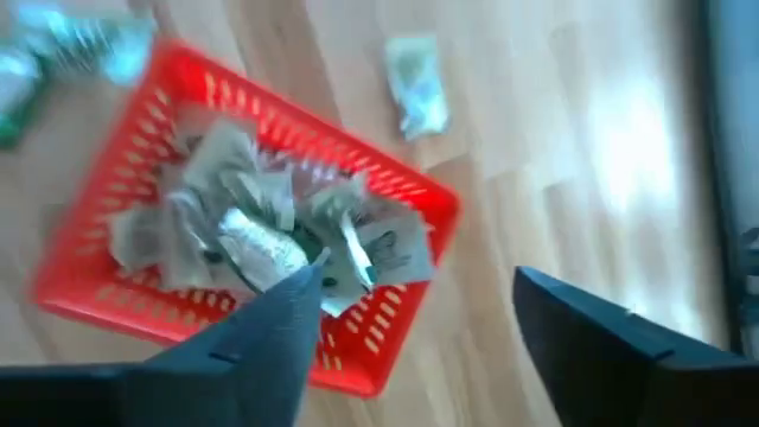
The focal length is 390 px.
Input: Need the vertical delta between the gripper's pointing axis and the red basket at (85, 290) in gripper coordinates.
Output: The gripper-frame vertical offset from the gripper line to the red basket comes out to 2.6 centimetres down.
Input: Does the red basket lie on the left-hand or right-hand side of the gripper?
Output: Relative to my fingers, the red basket is on my left.
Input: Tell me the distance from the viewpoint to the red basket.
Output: The z-distance from the camera to the red basket is 15.3 centimetres.
